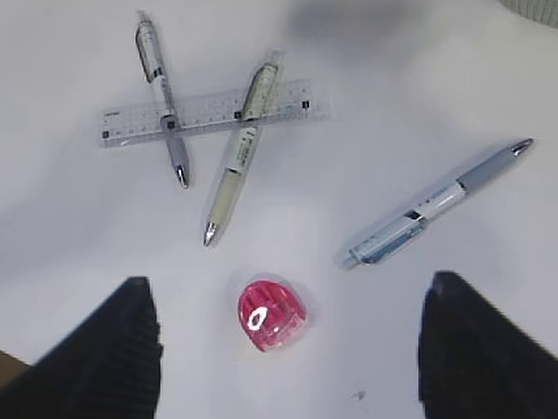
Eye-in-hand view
1. Sideways move to line up with the pink sharpener, please. Answer in centimetres.
left: 0.6
2. Up or down, going by the wrist camera, to point the end effector at the pink sharpener?
down
3. Along the approach vector, what's the offset from the TCP to the pink sharpener? Answer in centimetres.
22.7
